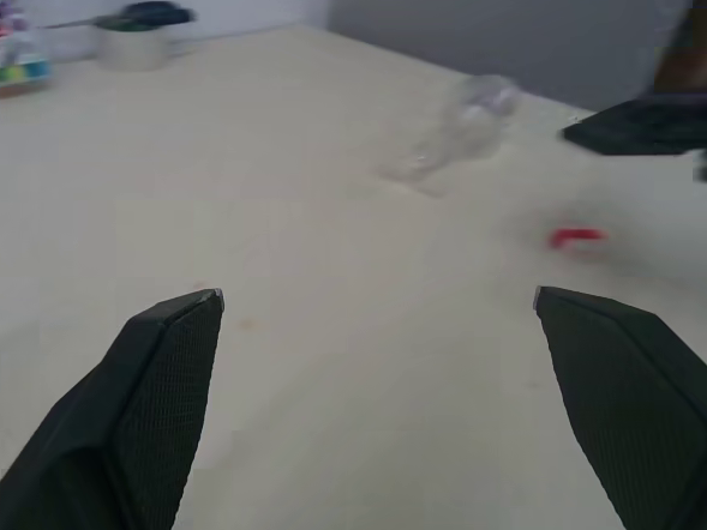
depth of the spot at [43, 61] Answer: About 459 mm
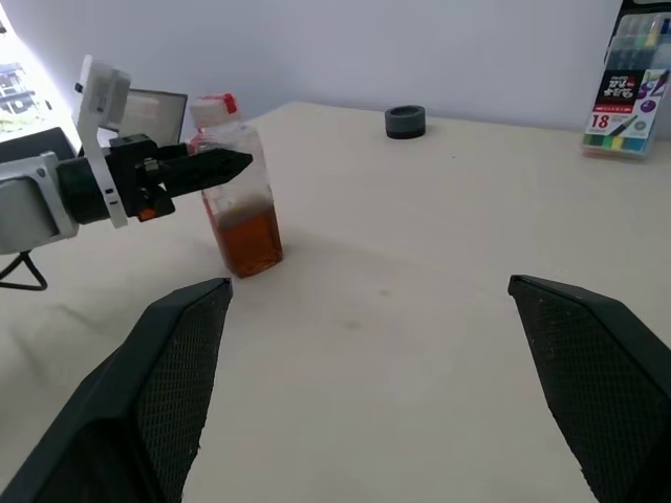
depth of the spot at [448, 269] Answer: About 352 mm
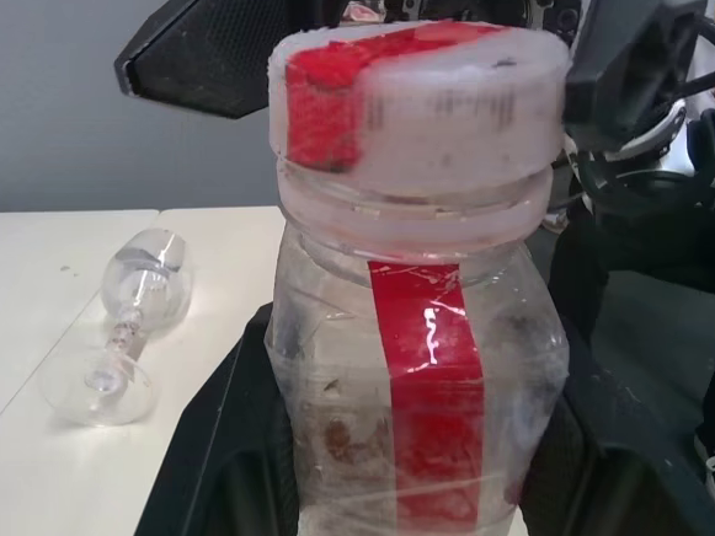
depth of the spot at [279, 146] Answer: About 62 mm
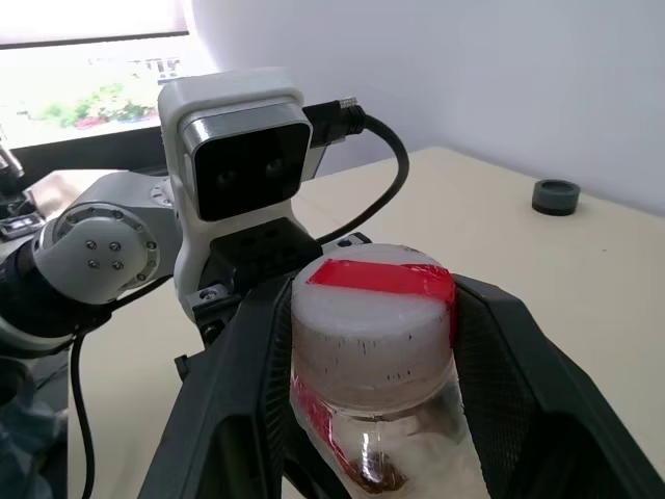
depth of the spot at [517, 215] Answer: About 588 mm
